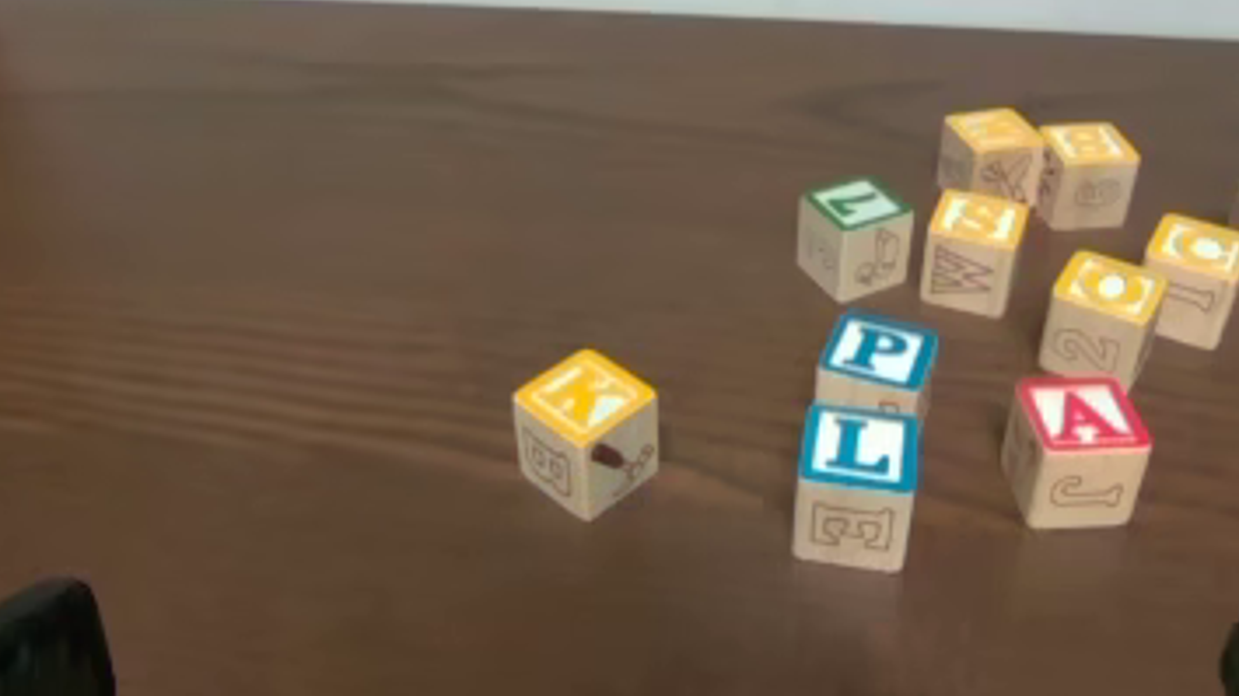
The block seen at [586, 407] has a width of 4.5 cm.
